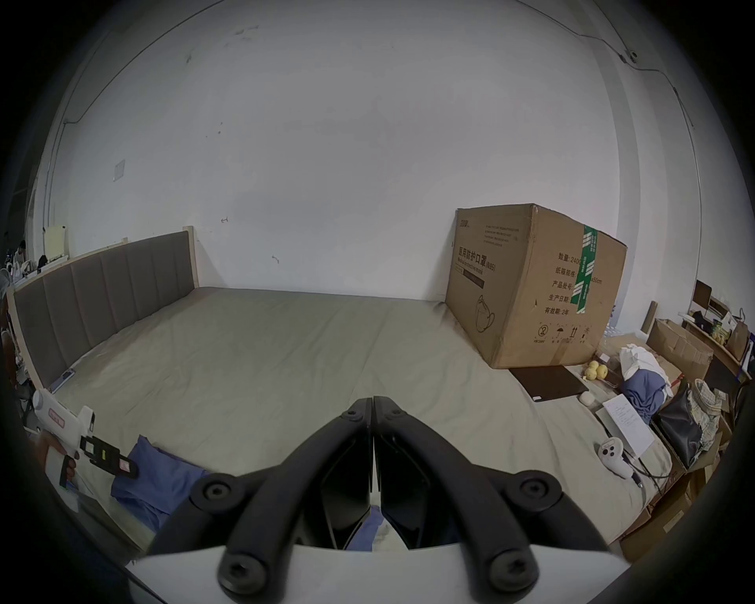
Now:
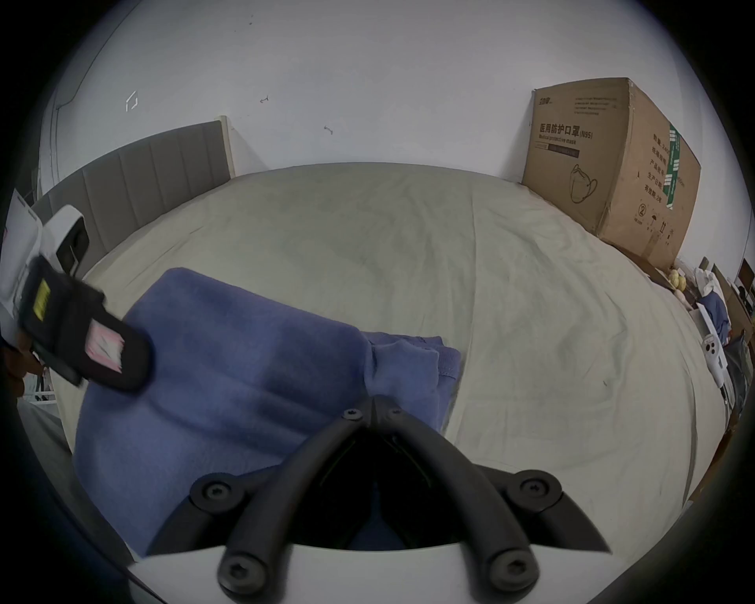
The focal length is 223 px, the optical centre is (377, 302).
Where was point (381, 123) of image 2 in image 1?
[319, 256]
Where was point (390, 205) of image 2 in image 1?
[296, 380]
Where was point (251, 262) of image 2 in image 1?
[208, 430]
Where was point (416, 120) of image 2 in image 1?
[348, 254]
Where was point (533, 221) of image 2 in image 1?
[413, 377]
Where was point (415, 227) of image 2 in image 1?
[304, 409]
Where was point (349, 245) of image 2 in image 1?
[261, 427]
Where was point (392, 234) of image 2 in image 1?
[287, 417]
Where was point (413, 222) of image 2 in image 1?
[304, 404]
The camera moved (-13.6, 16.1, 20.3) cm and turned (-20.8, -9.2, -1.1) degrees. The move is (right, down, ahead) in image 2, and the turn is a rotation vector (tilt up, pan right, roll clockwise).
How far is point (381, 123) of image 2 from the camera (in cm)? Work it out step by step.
In image 1: (319, 256)
Lens distortion: too large to triangulate
Depth by eye ≈ 77.3 cm
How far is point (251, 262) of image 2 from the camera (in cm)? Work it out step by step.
In image 1: (208, 430)
Lens distortion: too large to triangulate
Depth by eye ≈ 23.2 cm
